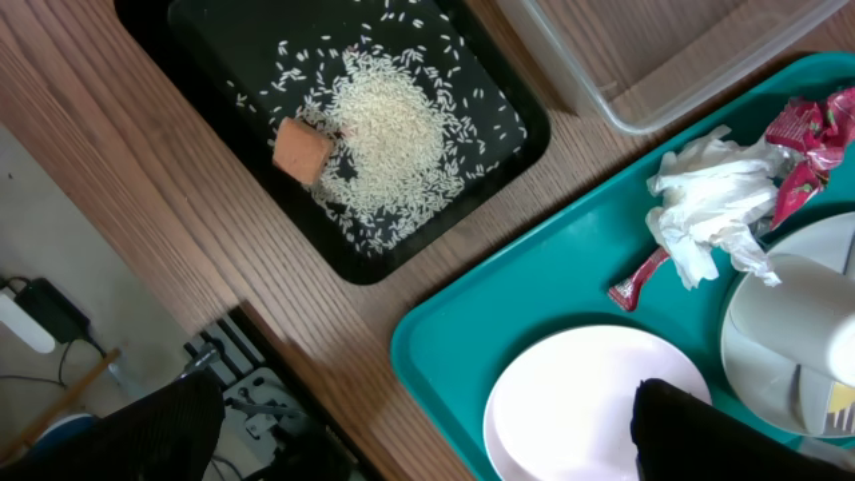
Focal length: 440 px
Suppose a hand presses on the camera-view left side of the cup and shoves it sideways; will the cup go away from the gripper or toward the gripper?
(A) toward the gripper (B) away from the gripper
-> B
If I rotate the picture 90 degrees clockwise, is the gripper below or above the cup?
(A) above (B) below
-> A
